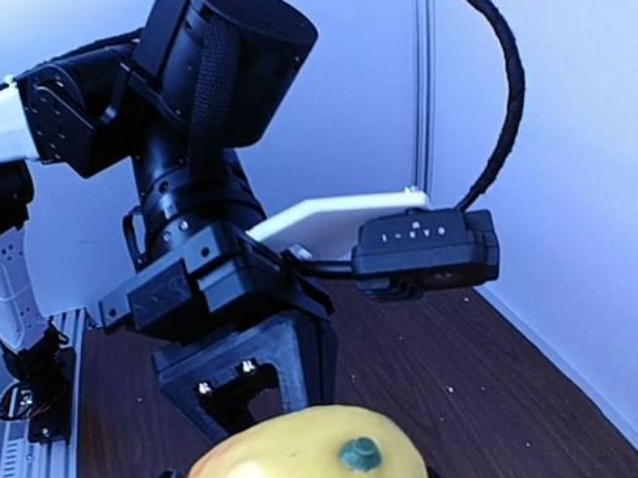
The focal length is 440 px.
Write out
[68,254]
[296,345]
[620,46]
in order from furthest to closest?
[68,254] → [620,46] → [296,345]

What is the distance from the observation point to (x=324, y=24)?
697 mm

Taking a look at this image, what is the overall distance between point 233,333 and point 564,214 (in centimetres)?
57.9

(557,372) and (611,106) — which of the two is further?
(557,372)

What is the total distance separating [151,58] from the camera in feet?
0.584

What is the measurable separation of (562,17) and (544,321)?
463 mm

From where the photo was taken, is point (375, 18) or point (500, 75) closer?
point (500, 75)

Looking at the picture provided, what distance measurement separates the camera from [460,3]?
659 millimetres

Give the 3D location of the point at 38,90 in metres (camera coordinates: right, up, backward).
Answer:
(-0.147, 0.080, -0.193)

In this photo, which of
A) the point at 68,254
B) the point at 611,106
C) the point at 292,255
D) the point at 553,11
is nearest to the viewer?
the point at 292,255

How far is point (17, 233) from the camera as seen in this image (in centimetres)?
40.4

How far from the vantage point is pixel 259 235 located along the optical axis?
166 mm

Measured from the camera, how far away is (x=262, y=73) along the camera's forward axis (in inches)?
6.45

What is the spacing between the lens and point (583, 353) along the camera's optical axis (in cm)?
57.4

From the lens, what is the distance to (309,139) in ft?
2.594

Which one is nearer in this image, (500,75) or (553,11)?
(553,11)

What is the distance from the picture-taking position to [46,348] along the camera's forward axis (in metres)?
0.522

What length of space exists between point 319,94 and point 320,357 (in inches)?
25.93

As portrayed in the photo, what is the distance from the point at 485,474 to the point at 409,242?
0.452m

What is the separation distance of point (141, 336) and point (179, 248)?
0.637 meters

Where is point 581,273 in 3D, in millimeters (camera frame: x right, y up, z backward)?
(380, -46, -566)

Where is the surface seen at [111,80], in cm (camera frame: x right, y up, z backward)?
(-10.7, 8.4, -20.5)

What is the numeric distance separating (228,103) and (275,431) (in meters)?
0.129
